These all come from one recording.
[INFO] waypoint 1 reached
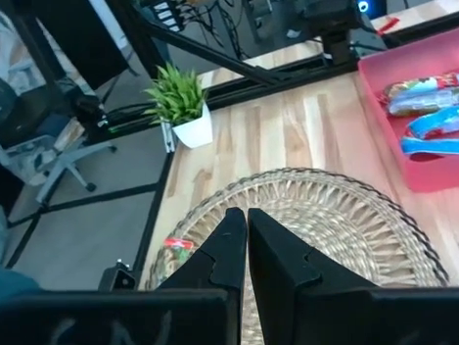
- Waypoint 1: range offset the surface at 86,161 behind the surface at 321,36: 1.80m
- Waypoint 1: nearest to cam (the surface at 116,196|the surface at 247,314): The surface at 247,314
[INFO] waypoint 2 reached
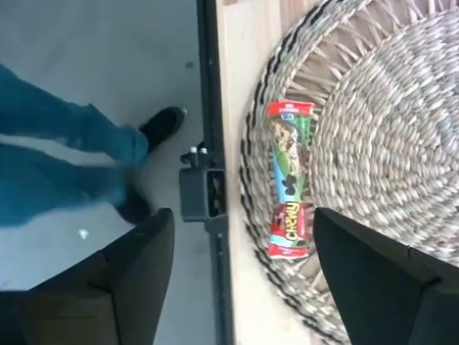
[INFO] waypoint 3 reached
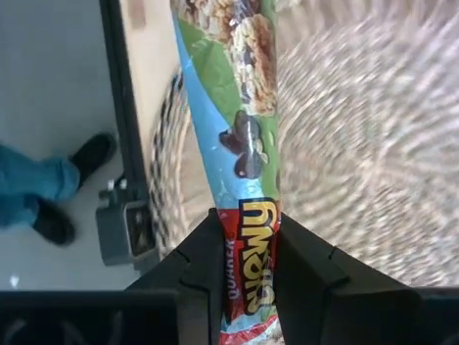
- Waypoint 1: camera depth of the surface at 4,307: 0.03m
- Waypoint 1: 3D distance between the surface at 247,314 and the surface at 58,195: 2.25m
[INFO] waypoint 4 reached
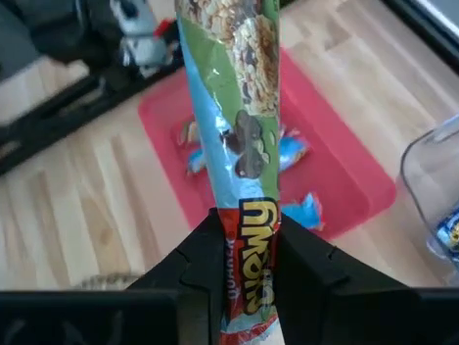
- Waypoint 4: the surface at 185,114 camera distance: 0.43m
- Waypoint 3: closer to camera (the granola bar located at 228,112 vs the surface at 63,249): The granola bar located at 228,112
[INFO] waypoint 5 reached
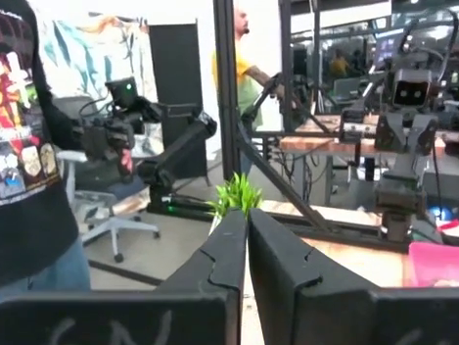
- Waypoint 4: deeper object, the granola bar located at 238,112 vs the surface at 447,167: The surface at 447,167
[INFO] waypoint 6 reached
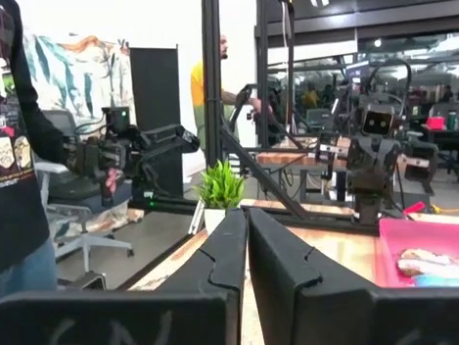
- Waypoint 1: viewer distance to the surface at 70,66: 2.88m
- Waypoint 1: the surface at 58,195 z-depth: 2.25m
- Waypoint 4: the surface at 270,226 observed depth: 0.09m
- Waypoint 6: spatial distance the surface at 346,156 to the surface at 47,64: 2.59m
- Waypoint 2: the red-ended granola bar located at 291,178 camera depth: 0.27m
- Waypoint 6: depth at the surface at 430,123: 3.68m
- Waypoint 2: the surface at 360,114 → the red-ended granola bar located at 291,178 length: 0.08m
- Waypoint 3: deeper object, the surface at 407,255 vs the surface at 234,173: The surface at 407,255
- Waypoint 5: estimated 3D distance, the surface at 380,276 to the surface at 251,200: 0.27m
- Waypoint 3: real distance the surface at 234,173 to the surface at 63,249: 1.26m
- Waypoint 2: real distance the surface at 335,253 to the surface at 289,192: 0.17m
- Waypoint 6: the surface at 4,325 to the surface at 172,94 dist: 3.37m
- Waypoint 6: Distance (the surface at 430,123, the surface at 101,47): 3.62m
